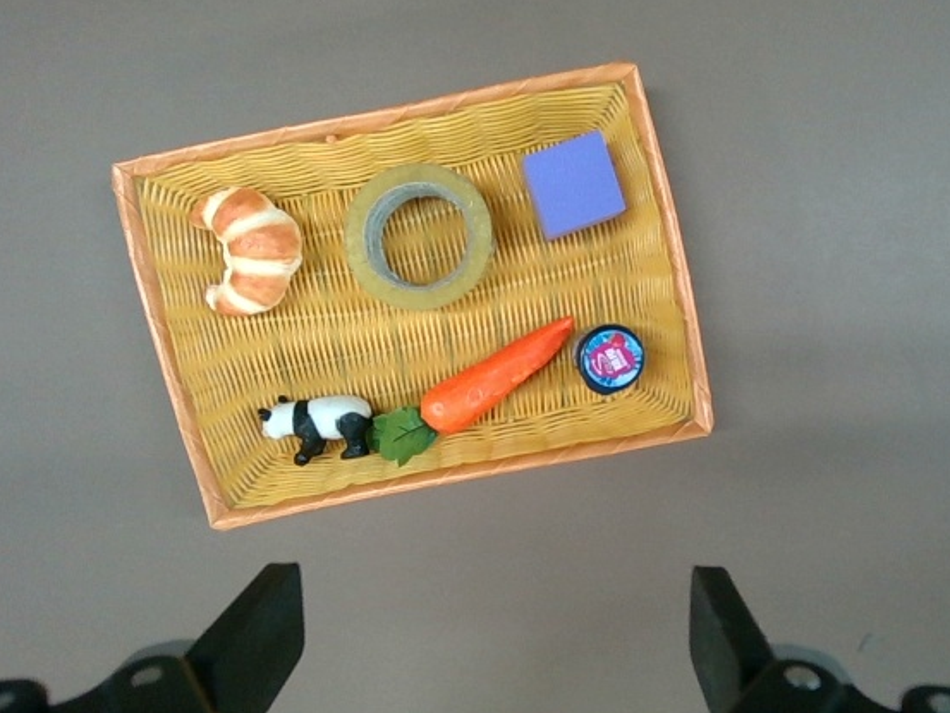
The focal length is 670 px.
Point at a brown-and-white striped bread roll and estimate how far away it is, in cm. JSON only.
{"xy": [260, 234], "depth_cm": 50.5}
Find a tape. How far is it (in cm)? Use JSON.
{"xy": [408, 182], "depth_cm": 50.3}
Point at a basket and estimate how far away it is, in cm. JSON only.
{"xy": [332, 339], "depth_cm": 55.6}
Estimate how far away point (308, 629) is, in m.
0.566
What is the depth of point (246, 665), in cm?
12.3
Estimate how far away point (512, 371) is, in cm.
53.1
